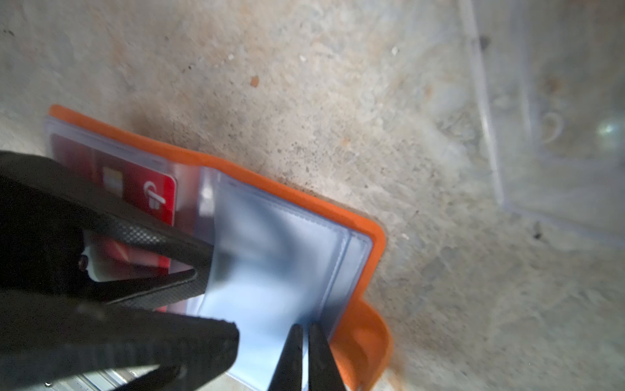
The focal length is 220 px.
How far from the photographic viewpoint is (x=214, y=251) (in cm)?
10.0

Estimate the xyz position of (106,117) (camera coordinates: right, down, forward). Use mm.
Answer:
(-96, -43, 107)

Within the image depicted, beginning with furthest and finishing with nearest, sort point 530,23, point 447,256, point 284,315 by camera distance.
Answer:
point 284,315 > point 447,256 > point 530,23

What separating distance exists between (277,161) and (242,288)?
0.056 metres

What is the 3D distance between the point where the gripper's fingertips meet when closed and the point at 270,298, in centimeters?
1.9

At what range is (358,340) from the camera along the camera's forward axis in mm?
88

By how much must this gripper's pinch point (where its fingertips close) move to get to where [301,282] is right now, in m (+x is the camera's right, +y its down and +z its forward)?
(0.001, -0.023, -0.006)

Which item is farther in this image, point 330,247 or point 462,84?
point 330,247

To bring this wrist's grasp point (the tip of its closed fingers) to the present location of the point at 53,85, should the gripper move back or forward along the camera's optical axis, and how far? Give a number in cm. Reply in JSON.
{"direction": "forward", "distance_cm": 1.9}

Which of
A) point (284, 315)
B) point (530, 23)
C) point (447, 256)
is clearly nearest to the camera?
point (530, 23)

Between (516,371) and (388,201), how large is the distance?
0.237ft

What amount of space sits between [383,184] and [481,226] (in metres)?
0.032

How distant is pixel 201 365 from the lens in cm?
6.2

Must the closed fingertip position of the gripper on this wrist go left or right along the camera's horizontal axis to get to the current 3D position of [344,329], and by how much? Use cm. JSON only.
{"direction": "right", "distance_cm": 1.9}

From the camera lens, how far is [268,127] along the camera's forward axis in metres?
0.082

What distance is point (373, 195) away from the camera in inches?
3.02

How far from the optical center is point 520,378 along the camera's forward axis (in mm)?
77

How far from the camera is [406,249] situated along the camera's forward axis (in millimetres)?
78

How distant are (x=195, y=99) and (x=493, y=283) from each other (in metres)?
0.126

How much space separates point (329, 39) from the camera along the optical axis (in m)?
0.069

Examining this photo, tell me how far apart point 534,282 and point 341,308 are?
6.2cm

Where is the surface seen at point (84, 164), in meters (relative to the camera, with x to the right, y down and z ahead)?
(-0.090, -0.018, 0.091)

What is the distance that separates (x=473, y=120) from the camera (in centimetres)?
6.2

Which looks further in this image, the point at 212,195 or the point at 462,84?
the point at 212,195

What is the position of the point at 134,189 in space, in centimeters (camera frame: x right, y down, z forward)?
(-6.7, -0.8, 8.8)
